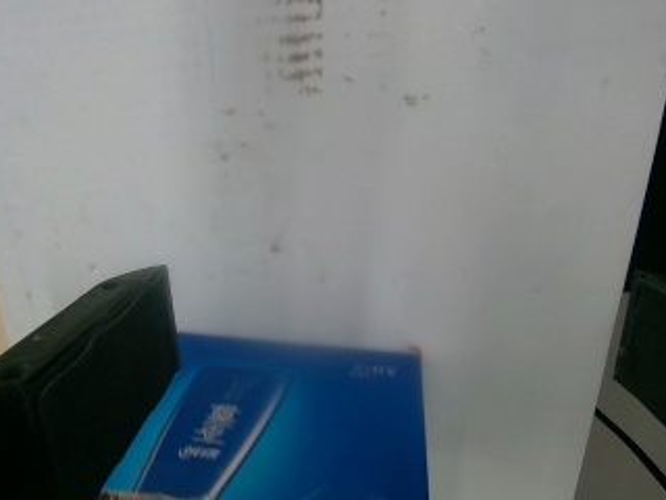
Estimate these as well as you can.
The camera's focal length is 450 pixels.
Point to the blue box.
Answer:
(304, 428)
